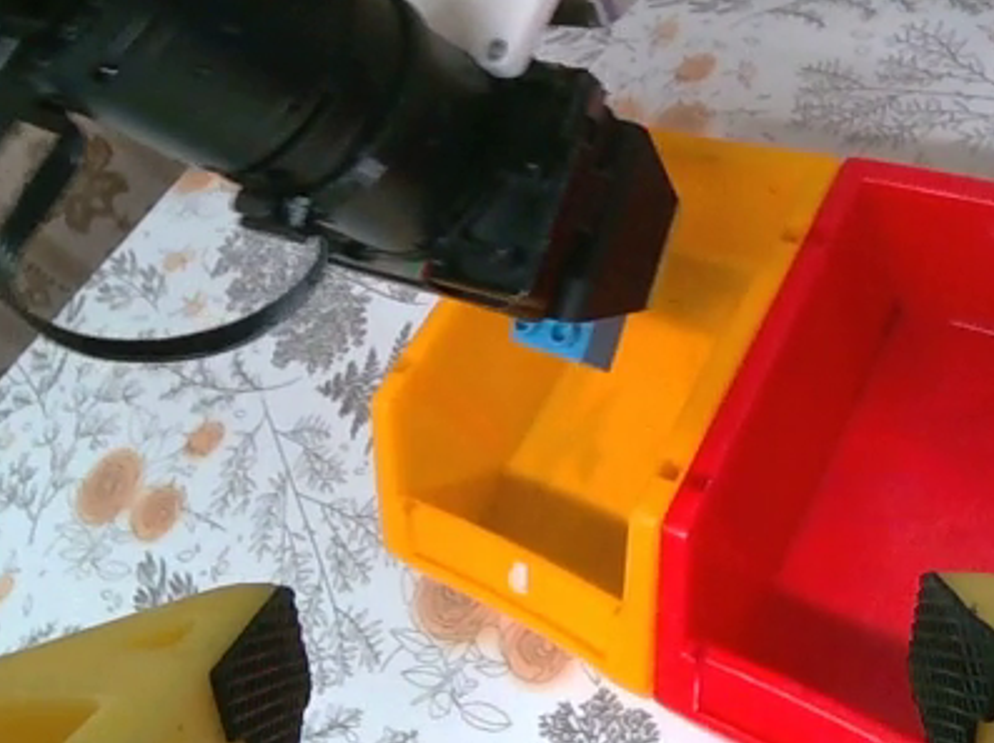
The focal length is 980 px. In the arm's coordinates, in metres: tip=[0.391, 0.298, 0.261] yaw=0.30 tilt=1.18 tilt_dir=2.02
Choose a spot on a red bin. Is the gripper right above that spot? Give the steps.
Red bin: pixel (965, 406)
Going straight down, the gripper lands: below the picture
Offset right in the picture ~ 0.048 m
Offset up in the picture ~ 0.148 m
Picture right, in the arm's axes = (cos(yaw), sin(yaw)) = (cos(0.30), sin(0.30)) = (0.955, 0.296)
Picture up, in the arm's axes = (-sin(yaw), cos(yaw)) = (-0.296, 0.955)
Move = offset right * picture right + offset up * picture up = 0.048 * (0.955, 0.296) + 0.148 * (-0.296, 0.955) = (0.002, 0.156) m
Goal = tip + move = (0.391, 0.298) + (0.002, 0.156) = (0.393, 0.454) m
Distance to move = sqrt(0.002**2 + 0.156**2) = 0.156 m
Lined up (within 0.02 m)? 0.156 >= 0.02, so no
